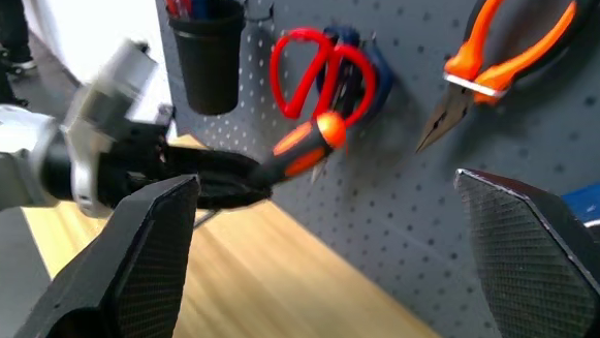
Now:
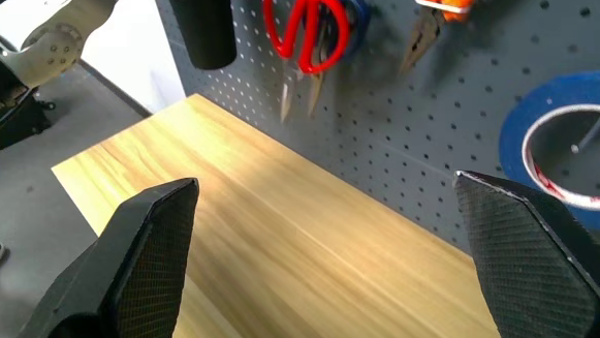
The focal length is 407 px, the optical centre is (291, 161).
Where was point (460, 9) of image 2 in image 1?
[494, 92]
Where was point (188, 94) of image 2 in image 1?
[180, 134]
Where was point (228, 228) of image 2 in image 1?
[202, 291]
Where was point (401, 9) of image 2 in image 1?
[423, 82]
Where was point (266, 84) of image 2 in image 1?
[264, 136]
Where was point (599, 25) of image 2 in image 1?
out of view
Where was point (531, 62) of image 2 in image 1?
[566, 161]
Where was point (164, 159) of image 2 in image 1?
hidden
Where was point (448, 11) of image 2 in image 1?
[479, 92]
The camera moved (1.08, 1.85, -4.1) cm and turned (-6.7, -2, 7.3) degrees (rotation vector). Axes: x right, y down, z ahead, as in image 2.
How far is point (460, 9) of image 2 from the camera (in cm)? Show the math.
Same point in image 1: (494, 92)
Lens distortion: small
With the camera's turn undone = (494, 92) rotated by (6.7, 2, -7.3) degrees = (505, 12)
Shift in x = 505 - 460 = 45 px
Pixels from centre = 505 - 291 = 214 px
Depth = (focal length * move right - pixels from centre * move ahead) / shift = (407 * 1.08 - 214 * (-4.1)) / 45 = (439.56 - (-877.4)) / 45 = 1316.96 / 45 = 29.3 cm
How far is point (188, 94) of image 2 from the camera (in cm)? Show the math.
Same point in image 1: (180, 134)
Lens distortion: small
With the camera's turn undone = (180, 134) rotated by (6.7, 2, -7.3) degrees = (188, 100)
Shift in y = 100 - 94 = 6 px, too small to triangulate
Depth by eye ~ 89.2 cm
